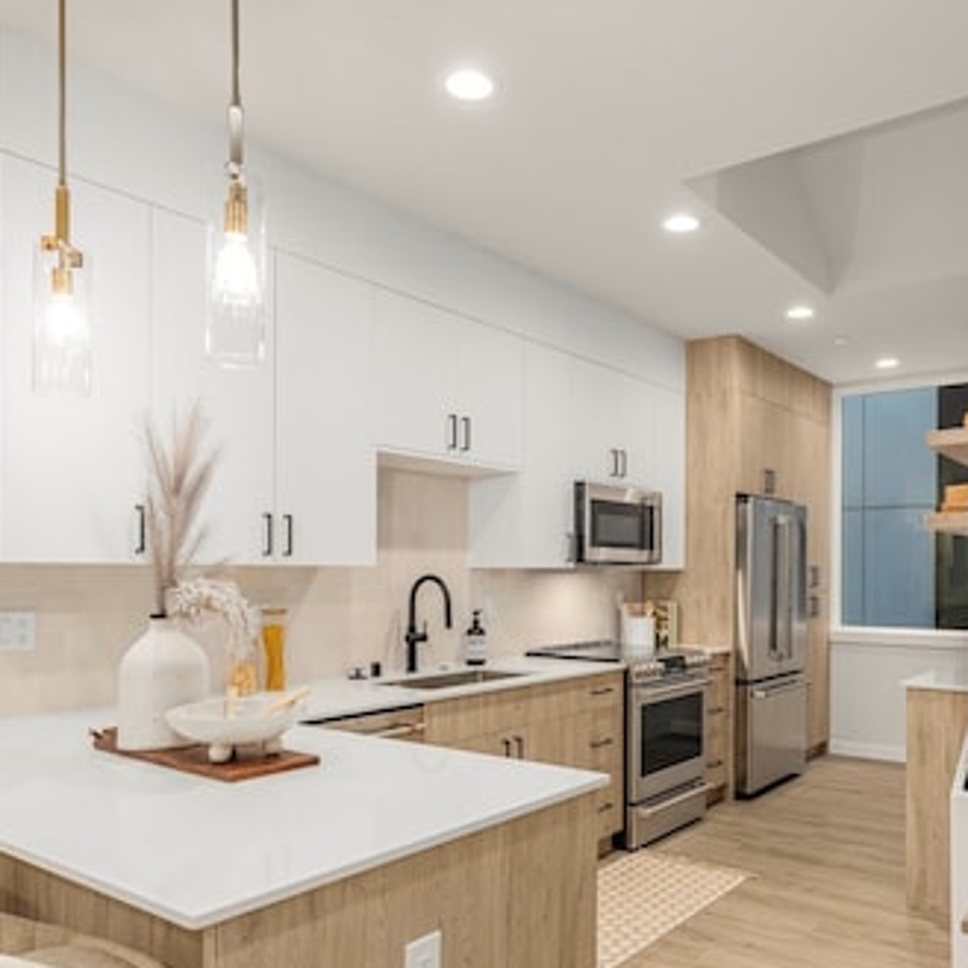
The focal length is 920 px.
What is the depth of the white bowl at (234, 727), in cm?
191.3
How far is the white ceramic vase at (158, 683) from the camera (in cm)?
208.2
